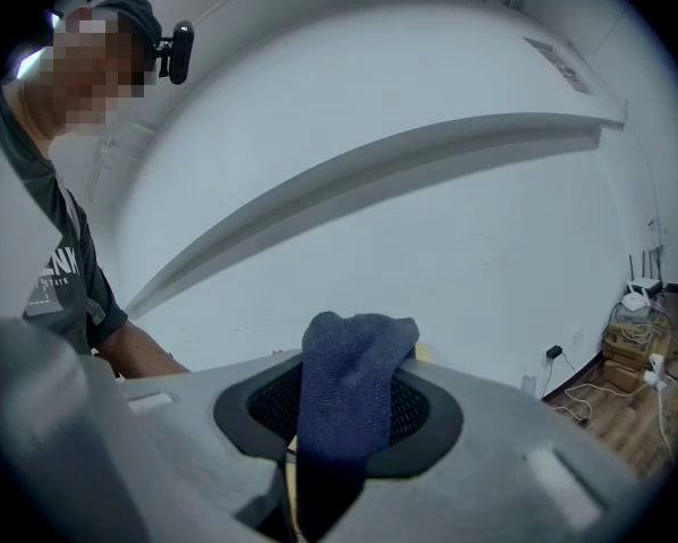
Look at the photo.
The depth of point column 450, row 134 is 0.47 metres.
Out of point column 291, row 341 and point column 442, row 227, the one further from the camera is point column 291, row 341.
The camera is separated from point column 293, row 158 by 0.54 metres.
The distance between the lens and point column 348, row 142 is 0.48 metres.
Taking depth into account, point column 442, row 227 and point column 426, row 269 are 0.17 metres apart.
Point column 450, row 134 and point column 293, row 158 are 0.61 metres apart.
Point column 447, row 174 is at a depth of 0.55 metres.
